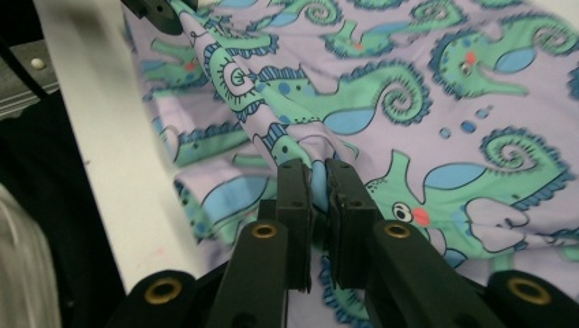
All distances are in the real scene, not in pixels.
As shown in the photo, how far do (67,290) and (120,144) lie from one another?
0.478 ft

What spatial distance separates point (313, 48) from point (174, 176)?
0.134 m

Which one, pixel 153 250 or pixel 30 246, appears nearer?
pixel 153 250

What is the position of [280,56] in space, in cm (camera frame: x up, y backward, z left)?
(7.6, -21.0, 0.6)

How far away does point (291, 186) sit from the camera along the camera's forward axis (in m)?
0.083

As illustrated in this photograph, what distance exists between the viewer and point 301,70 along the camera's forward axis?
0.204 m

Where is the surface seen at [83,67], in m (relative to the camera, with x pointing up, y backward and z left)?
(0.071, -0.218, 0.151)

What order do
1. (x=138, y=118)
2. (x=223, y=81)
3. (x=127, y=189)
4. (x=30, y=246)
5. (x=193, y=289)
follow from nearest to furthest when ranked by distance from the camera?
(x=193, y=289) → (x=223, y=81) → (x=127, y=189) → (x=138, y=118) → (x=30, y=246)

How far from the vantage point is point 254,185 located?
13.2cm

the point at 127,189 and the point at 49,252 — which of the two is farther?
the point at 49,252

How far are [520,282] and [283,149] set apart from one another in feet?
0.248

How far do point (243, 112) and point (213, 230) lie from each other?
4.9 cm

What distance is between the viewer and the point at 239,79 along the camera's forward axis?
126 mm

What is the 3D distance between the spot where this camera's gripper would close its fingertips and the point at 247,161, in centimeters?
4.6

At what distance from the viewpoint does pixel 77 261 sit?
0.241 m

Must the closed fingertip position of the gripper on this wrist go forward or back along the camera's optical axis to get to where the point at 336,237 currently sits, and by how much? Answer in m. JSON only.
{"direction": "back", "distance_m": 0.035}

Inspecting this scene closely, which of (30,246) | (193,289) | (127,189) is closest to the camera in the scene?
(193,289)

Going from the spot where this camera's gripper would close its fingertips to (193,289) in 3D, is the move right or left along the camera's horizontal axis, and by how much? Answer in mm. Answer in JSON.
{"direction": "left", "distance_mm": 27}

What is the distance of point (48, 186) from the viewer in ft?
0.849

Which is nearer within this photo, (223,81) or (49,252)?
(223,81)

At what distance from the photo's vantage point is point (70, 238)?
0.246 metres

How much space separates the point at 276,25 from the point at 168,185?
0.501 feet

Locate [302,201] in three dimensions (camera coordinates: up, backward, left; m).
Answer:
(-0.010, -0.076, -0.003)

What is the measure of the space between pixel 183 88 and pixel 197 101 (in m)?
0.018

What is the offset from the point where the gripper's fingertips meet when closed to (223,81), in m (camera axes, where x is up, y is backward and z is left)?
(0.043, -0.019, 0.038)

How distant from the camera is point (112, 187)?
0.160m

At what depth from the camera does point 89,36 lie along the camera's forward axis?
0.238 m
